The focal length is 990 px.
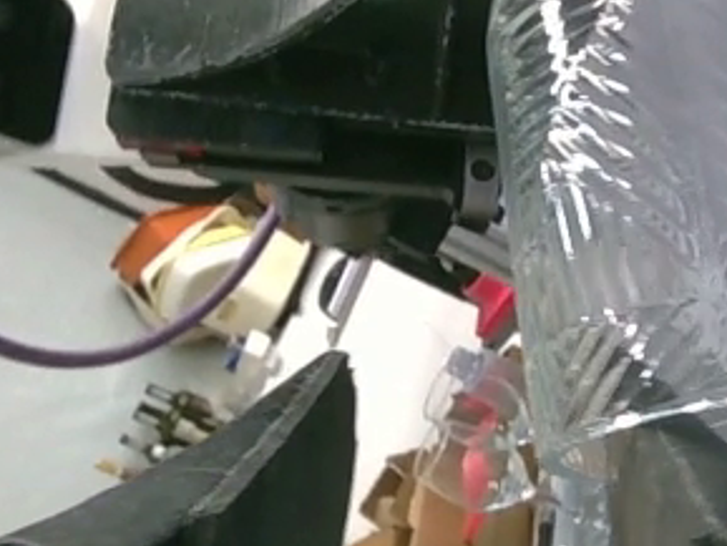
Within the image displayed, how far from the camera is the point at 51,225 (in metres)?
3.40

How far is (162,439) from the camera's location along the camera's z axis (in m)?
2.92

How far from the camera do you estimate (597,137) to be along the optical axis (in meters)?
0.14

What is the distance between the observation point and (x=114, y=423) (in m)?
3.02

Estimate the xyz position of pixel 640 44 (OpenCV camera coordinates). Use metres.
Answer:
(0.039, -0.032, 0.135)

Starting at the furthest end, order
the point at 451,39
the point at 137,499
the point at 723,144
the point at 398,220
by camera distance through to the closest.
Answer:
the point at 398,220 > the point at 451,39 > the point at 723,144 > the point at 137,499

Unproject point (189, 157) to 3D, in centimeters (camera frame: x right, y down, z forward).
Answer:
(-4.1, -2.8, 24.7)

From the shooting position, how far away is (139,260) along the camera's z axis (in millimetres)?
3285

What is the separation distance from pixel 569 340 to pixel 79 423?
3.01m

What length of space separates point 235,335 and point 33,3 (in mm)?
2973

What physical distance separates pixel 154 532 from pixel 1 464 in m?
2.97

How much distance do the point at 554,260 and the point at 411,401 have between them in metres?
3.01

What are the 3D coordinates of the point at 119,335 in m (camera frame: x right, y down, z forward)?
(-0.747, 0.193, 3.233)

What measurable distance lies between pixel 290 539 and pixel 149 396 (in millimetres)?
3010

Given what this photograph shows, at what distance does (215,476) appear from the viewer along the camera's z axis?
0.10 metres

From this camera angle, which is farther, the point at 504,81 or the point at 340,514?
the point at 504,81

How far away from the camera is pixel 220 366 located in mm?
3247

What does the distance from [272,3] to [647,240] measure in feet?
0.38

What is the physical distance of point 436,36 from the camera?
220mm

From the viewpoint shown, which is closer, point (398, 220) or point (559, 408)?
point (559, 408)

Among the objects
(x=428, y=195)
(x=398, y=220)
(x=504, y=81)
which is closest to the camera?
(x=504, y=81)

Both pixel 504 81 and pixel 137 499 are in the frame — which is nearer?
pixel 137 499

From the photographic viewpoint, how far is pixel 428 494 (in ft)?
4.62
